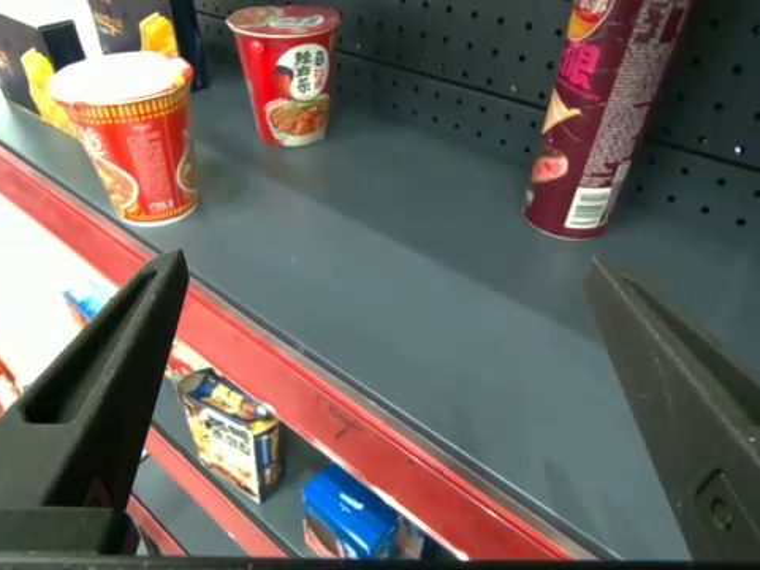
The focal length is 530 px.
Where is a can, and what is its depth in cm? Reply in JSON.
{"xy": [121, 92], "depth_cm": 36.9}
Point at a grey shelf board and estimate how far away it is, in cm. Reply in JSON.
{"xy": [357, 236], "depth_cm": 44.0}
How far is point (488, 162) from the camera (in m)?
0.522
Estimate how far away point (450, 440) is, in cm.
30.1
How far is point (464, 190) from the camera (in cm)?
48.8
